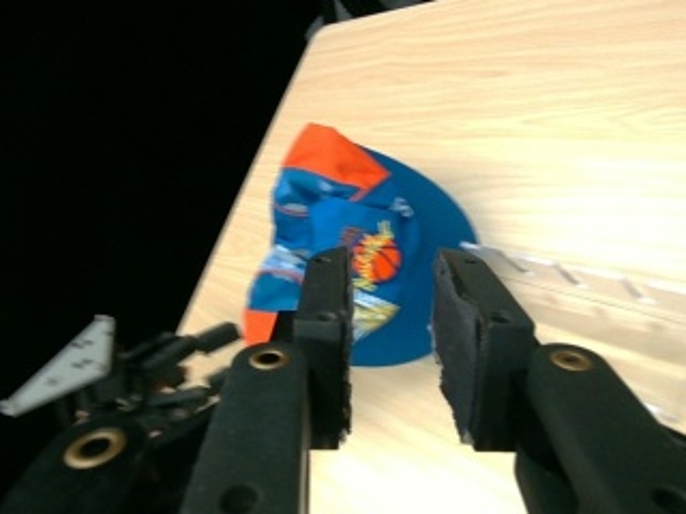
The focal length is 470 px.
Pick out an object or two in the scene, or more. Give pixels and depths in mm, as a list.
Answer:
- cap [326, 215]: 297 mm

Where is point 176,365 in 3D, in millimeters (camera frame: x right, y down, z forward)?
(-152, 99, 429)

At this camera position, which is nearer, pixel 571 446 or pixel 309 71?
pixel 571 446

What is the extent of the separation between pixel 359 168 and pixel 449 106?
0.219 meters

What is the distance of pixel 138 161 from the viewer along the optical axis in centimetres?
119.3

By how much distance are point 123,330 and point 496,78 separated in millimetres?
1146

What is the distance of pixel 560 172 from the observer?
1.230ft

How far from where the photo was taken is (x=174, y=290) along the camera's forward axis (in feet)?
4.336

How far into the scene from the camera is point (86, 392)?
35.2cm

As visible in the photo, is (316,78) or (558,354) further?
(316,78)

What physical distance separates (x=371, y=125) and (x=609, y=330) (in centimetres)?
33.9

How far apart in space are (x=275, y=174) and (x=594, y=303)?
0.429 m

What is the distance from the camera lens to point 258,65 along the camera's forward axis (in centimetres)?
138.4

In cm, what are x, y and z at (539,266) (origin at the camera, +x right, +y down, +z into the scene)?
(12.9, 0.6, 30.4)

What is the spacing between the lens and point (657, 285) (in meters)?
0.251

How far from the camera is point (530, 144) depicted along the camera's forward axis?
15.77 inches

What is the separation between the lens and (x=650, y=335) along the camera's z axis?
0.975 feet

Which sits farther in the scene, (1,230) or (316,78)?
(1,230)
